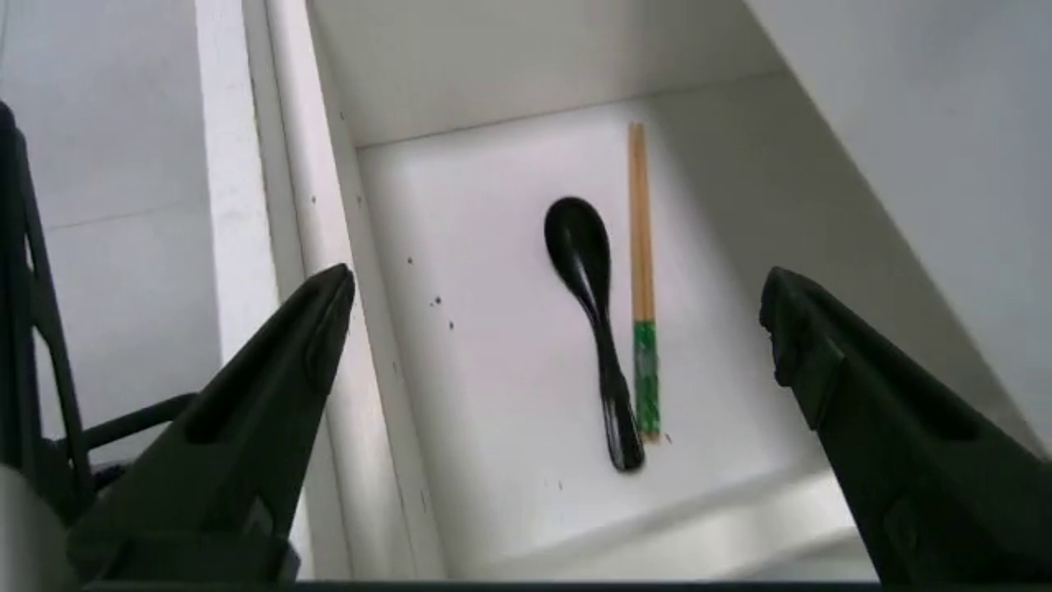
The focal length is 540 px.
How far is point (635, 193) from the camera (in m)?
0.364
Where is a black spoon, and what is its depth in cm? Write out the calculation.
Location: (579, 247)
Edges: (566, 197), (634, 471)
Span in the image = √((634 - 566)² + (471 - 197)²) = 282 px
True span ≈ 16.8 cm
Depth = focal length · true span / span in the image = 540 · 16.8 / 282 = 32.2 cm
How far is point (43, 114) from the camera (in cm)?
84.3
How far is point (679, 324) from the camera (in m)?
0.327
